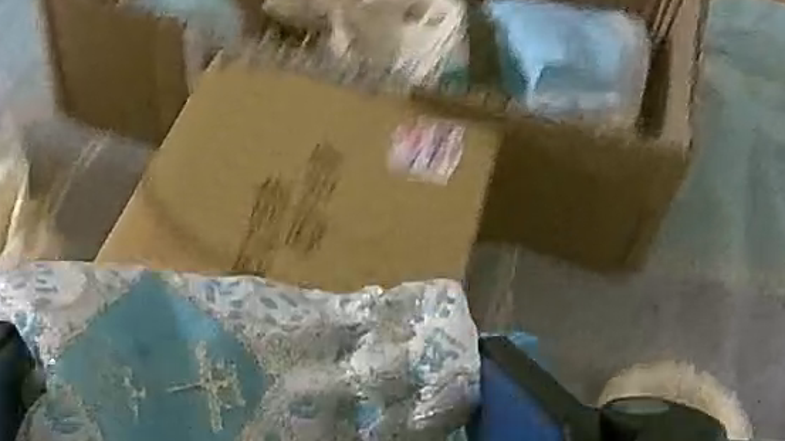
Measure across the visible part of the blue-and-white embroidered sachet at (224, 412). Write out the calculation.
Actual size: about 5.3 cm
Endpoints: (35, 403), (463, 424)
Size in the image = sqrt((463 - 35)^2 + (424 - 403)^2) = 429 px
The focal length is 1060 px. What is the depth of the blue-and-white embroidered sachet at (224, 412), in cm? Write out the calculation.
Distance from the camera = focal length * actual size / size in the image = 1060 * 5.3 / 429 = 13.1 cm
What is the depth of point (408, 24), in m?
0.394
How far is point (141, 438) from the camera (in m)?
0.124
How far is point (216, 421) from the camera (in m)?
0.123
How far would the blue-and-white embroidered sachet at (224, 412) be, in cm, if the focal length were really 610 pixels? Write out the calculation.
Distance from the camera = focal length * actual size / size in the image = 610 * 5.3 / 429 = 7.5 cm
